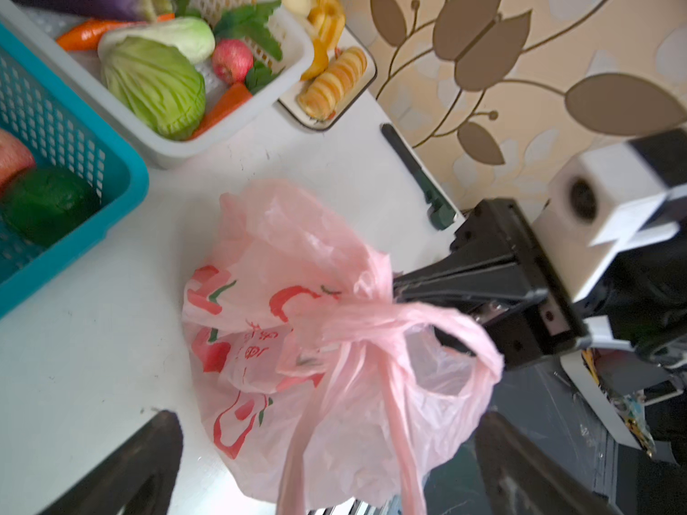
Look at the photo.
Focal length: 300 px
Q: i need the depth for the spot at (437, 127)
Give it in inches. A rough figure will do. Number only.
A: 25
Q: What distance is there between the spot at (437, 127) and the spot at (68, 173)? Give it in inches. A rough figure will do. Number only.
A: 24
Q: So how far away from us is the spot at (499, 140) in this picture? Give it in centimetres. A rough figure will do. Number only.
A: 60
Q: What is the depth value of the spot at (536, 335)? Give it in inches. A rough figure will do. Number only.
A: 8
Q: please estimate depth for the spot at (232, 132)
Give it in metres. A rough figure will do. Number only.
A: 0.31
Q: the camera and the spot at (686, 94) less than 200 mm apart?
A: No.
